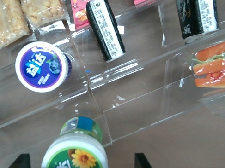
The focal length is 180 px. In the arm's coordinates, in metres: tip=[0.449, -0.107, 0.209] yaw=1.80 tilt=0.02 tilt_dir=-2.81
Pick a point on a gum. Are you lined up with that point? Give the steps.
Gum: at (75, 167)
Spot straight below the gripper: (84, 155)
Gap right in the picture: about -0.006 m
Gap up in the picture: about -0.002 m
Picture right, in the arm's axes = (cos(yaw), sin(yaw)) = (cos(1.80), sin(1.80)) = (-0.227, 0.974)
Picture up, in the arm's axes = (-sin(yaw), cos(yaw)) = (-0.974, -0.227)
Move = gap right * picture right + gap up * picture up = -0.006 * (-0.227, 0.974) + (-0.002) * (-0.974, -0.227) = (0.003, -0.005) m
Target = tip + move = (0.449, -0.107) + (0.003, -0.005) = (0.452, -0.112) m
Distance to move = sqrt(0.003^2 + (-0.005)^2) = 0.006 m
Lined up (within 0.02 m)? 0.006 < 0.02, so yes
